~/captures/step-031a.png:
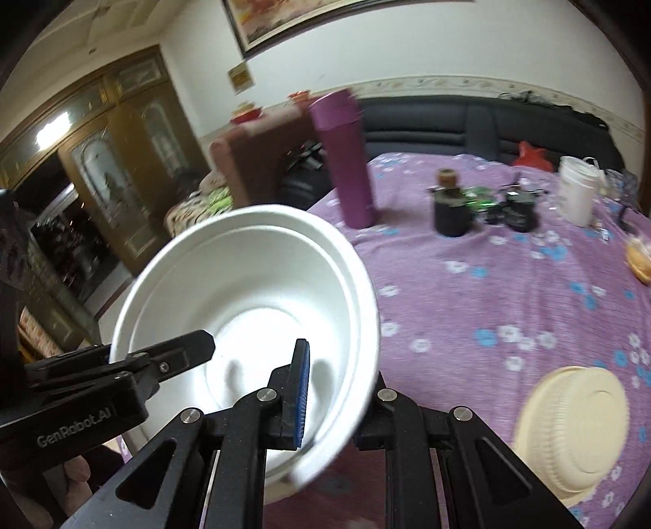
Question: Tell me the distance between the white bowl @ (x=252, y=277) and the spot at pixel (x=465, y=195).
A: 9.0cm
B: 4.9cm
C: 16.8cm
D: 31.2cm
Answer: D

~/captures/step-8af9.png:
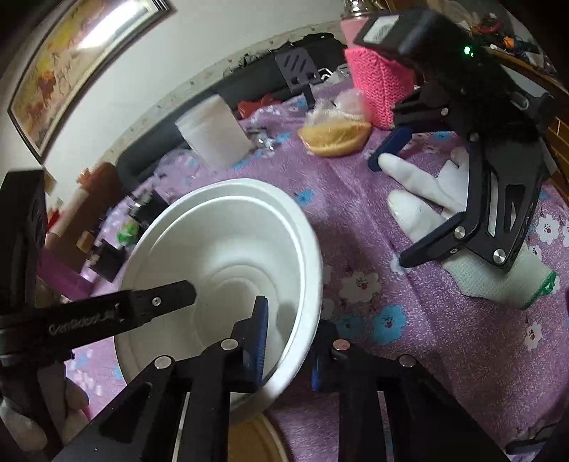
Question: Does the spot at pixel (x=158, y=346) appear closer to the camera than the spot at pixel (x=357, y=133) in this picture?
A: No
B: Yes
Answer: B

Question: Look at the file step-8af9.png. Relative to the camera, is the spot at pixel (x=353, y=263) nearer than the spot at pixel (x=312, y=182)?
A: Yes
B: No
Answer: A

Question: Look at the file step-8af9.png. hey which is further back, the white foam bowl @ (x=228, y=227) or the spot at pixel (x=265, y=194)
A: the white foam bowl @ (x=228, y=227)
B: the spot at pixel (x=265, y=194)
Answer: A

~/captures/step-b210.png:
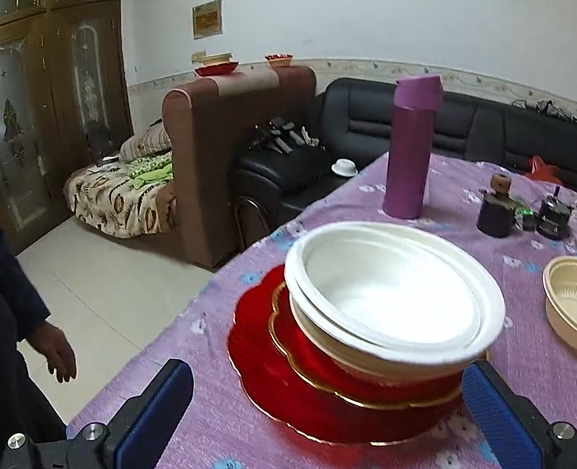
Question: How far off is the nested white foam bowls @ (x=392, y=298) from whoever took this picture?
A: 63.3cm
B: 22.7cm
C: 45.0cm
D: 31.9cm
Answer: B

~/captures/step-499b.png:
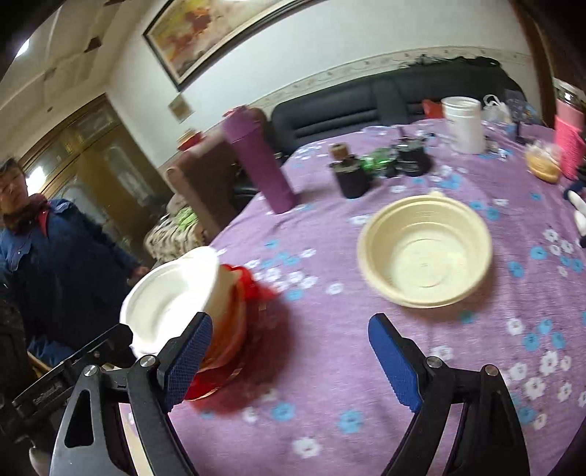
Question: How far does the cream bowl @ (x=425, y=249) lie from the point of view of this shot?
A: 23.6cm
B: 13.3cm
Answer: A

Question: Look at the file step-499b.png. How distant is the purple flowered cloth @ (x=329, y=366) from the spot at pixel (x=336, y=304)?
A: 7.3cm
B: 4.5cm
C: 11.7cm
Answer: A

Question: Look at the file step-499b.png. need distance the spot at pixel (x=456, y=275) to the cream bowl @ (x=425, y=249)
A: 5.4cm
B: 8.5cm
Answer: A

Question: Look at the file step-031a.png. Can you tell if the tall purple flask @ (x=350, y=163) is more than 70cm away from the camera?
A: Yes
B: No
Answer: B

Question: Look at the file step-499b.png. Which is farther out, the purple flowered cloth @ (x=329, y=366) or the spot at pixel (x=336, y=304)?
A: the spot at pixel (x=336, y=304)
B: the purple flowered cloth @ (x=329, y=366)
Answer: A

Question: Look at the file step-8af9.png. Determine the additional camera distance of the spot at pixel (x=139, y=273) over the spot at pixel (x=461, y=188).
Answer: 3.2cm

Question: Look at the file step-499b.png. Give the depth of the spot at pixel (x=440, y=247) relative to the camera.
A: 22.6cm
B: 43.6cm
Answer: A

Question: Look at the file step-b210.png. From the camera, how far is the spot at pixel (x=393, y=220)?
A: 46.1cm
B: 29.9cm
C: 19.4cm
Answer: A

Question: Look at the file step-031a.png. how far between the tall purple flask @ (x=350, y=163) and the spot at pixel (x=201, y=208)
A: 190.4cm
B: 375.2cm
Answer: A

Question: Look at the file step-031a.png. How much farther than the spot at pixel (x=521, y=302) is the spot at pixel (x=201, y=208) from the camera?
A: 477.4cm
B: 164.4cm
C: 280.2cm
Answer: B

